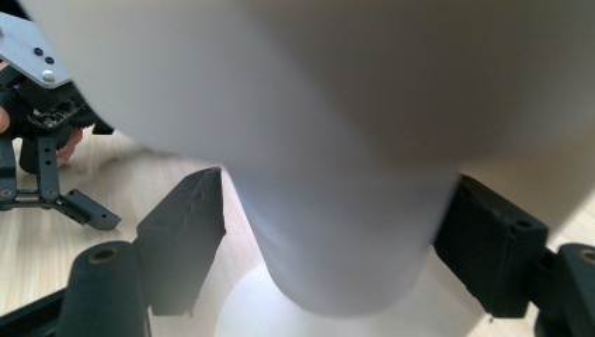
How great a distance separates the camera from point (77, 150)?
0.317 metres

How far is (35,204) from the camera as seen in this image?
0.673 feet

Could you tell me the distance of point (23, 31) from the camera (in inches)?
7.50

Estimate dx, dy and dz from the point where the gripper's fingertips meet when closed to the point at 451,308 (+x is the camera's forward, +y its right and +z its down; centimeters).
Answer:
(5.7, 7.8, 6.9)

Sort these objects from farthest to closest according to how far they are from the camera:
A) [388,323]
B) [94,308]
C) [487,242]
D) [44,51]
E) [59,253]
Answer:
[59,253] → [44,51] → [388,323] → [487,242] → [94,308]

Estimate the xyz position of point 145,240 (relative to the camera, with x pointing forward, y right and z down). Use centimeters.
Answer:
(6.5, -3.2, 1.5)

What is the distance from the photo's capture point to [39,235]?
236mm

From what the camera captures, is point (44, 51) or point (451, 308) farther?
point (44, 51)

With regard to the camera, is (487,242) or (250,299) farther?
(250,299)

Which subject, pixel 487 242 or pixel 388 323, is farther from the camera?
pixel 388 323

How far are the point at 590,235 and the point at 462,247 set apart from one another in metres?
0.220

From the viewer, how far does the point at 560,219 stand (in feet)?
0.304

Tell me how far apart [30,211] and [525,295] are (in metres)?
0.333

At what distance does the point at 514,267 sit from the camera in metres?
0.067

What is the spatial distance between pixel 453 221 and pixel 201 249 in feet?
0.229

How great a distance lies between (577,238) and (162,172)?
0.341m

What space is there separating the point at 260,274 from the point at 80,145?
10.38 inches

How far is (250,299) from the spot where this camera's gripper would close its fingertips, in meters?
0.103

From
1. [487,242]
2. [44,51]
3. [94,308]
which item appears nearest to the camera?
[94,308]

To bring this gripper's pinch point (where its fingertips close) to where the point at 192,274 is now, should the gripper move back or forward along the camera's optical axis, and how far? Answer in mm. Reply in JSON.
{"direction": "back", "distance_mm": 36}

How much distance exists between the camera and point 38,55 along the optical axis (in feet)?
0.636

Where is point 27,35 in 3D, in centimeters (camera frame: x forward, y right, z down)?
(19.2, -17.0, -8.4)

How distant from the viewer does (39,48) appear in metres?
0.194

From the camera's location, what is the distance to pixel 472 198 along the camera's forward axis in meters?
0.078

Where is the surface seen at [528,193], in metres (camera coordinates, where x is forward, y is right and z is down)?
(0.082, 0.063, 0.006)

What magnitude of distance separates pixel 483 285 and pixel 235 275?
0.162 metres

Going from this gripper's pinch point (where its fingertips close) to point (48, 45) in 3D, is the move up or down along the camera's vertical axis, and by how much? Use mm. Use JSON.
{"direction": "up", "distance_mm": 89}
